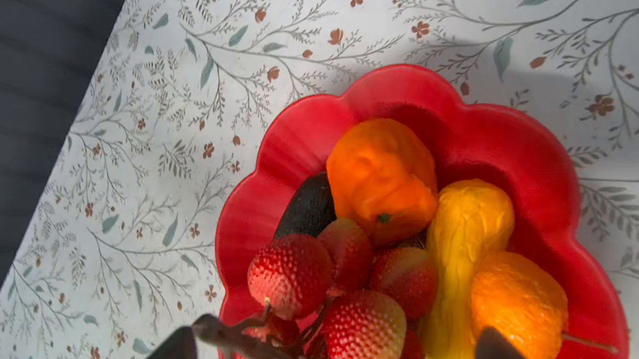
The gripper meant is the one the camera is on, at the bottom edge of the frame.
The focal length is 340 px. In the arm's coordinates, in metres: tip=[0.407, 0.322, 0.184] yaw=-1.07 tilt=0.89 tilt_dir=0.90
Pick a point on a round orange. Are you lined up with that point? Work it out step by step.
Round orange: at (519, 302)
Spot straight below the gripper: (395, 322)
Error right in the image: about 0.049 m
Error up in the image: about 0.006 m
Image right, in the arm's axes = (cos(yaw), sin(yaw)) = (cos(-1.07), sin(-1.07)) = (0.480, -0.877)
Image up, in the arm's axes = (-sin(yaw), cos(yaw)) = (0.877, 0.480)
Move = error right * image right + error up * image up = 0.049 * (0.480, -0.877) + 0.006 * (0.877, 0.480) = (0.029, -0.040) m
Goal = tip + move = (0.407, 0.322) + (0.029, -0.040) = (0.436, 0.282) m
Length of the move = sqrt(0.029^2 + (-0.040)^2) = 0.049 m
Lined up (within 0.02 m)? 0.049 >= 0.02, so no
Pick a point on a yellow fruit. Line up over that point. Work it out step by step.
Yellow fruit: at (472, 225)
Spot straight below the gripper: (395, 322)
Error right in the image: about 0.031 m
Error up in the image: about 0.042 m
Image right, in the arm's axes = (cos(yaw), sin(yaw)) = (cos(-1.07), sin(-1.07)) = (0.480, -0.877)
Image up, in the arm's axes = (-sin(yaw), cos(yaw)) = (0.877, 0.480)
Move = error right * image right + error up * image up = 0.031 * (0.480, -0.877) + 0.042 * (0.877, 0.480) = (0.052, -0.007) m
Goal = tip + move = (0.407, 0.322) + (0.052, -0.007) = (0.459, 0.315) m
Length of the move = sqrt(0.052^2 + (-0.007)^2) = 0.052 m
Lined up before moving (within 0.02 m)? 0.052 >= 0.02, so no
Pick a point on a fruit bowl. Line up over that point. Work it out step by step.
Fruit bowl: at (488, 142)
Spot straight below the gripper: (395, 322)
Error right in the image: about 0.046 m
Error up in the image: about 0.090 m
Image right, in the arm's axes = (cos(yaw), sin(yaw)) = (cos(-1.07), sin(-1.07)) = (0.480, -0.877)
Image up, in the arm's axes = (-sin(yaw), cos(yaw)) = (0.877, 0.480)
Move = error right * image right + error up * image up = 0.046 * (0.480, -0.877) + 0.090 * (0.877, 0.480) = (0.101, 0.003) m
Goal = tip + move = (0.407, 0.322) + (0.101, 0.003) = (0.508, 0.325) m
Length of the move = sqrt(0.101^2 + 0.003^2) = 0.101 m
Lined up before moving (within 0.02 m)? 0.101 >= 0.02, so no
